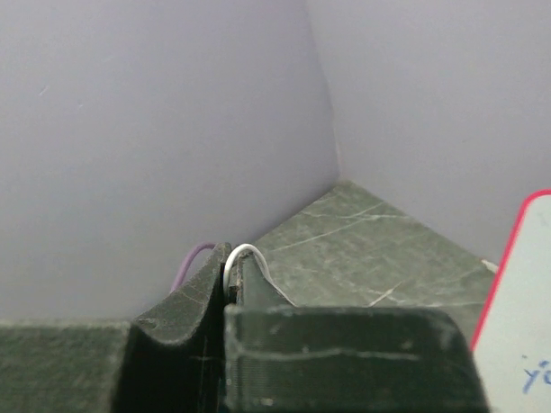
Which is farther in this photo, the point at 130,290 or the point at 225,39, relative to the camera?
the point at 130,290

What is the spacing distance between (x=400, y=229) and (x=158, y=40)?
543mm

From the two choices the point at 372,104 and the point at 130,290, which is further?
the point at 130,290

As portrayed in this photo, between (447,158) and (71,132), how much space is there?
1.901 ft

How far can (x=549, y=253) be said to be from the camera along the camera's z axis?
1.368 ft

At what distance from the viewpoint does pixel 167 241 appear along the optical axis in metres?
0.75

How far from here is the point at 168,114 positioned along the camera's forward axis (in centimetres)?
64.4

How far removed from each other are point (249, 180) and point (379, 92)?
11.67 inches

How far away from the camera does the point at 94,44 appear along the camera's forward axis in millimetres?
539

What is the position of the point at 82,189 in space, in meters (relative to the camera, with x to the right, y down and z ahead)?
(-0.317, -0.028, 0.619)

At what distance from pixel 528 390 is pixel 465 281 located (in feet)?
0.76

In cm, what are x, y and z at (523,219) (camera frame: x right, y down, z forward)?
(26.5, 1.4, 43.4)

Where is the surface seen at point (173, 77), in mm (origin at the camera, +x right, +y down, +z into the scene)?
(-166, -208, 621)

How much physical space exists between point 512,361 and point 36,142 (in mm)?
678

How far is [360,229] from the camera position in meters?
0.79

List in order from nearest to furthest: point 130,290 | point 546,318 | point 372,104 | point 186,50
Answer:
point 546,318, point 186,50, point 372,104, point 130,290

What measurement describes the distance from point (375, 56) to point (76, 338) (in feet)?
2.20

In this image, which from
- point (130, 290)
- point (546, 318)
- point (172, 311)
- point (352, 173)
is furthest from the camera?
point (352, 173)

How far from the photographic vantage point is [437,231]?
2.417ft

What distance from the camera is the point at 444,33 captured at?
506 mm

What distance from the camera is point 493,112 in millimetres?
508

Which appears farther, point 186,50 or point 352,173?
point 352,173

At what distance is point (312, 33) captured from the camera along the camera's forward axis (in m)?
0.73
